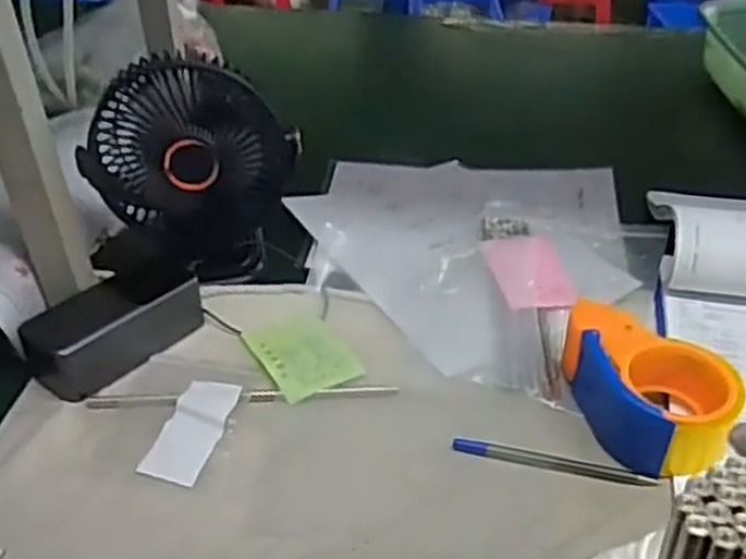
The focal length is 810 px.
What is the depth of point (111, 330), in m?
0.603
